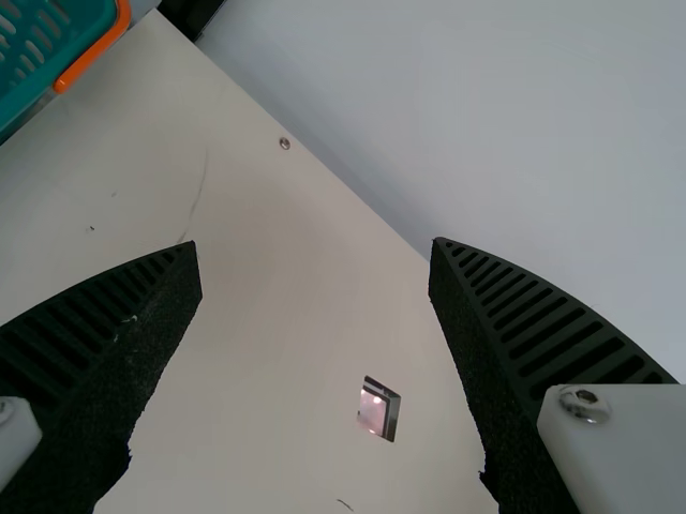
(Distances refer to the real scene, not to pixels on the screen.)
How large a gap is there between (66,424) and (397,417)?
433 millimetres

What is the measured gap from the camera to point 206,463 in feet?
0.998

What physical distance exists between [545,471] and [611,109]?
46.7cm

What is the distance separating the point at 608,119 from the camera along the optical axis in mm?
430

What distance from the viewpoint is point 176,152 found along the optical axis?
35.5 cm

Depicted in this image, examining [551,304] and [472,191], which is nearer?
[551,304]

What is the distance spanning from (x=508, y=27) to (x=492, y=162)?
15.4 cm

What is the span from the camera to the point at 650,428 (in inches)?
2.36

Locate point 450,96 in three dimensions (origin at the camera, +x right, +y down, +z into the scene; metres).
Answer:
(0.113, -0.162, 0.440)

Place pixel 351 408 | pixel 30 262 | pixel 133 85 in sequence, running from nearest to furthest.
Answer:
pixel 30 262 → pixel 133 85 → pixel 351 408

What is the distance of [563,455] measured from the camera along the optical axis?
0.198 ft

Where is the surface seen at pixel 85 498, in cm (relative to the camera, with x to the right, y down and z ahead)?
(-4.8, 4.6, 7.6)

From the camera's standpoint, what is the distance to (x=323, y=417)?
1.277 ft

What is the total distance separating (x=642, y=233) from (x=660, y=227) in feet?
0.065

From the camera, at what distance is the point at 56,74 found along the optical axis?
0.808 ft

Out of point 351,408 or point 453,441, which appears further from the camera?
point 453,441

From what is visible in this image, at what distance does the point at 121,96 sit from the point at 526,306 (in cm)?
35.4

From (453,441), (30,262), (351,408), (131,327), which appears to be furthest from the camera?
(453,441)

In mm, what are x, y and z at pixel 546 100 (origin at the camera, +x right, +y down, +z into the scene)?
(208, -154, 426)

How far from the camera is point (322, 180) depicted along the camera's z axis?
477 millimetres

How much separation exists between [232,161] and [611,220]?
1.526 feet

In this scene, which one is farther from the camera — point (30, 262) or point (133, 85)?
point (133, 85)

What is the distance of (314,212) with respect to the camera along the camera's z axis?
0.454 metres
